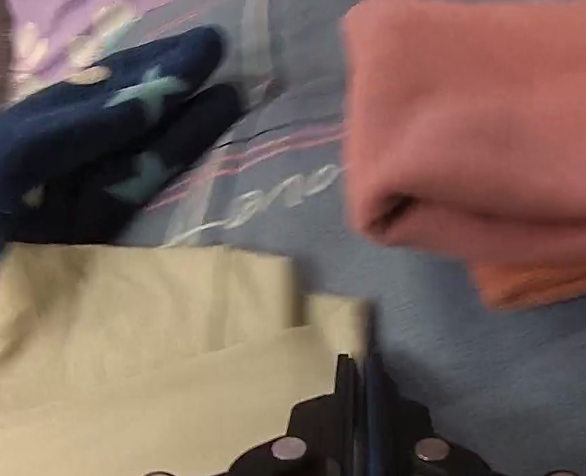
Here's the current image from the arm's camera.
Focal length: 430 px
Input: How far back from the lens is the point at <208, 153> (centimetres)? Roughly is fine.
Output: 25
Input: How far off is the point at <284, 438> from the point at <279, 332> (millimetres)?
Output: 52
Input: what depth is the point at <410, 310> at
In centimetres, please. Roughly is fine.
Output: 13
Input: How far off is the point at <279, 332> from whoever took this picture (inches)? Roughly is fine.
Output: 5
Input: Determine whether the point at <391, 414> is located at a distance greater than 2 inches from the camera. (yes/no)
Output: Yes.
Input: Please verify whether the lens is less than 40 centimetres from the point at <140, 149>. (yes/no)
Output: Yes.
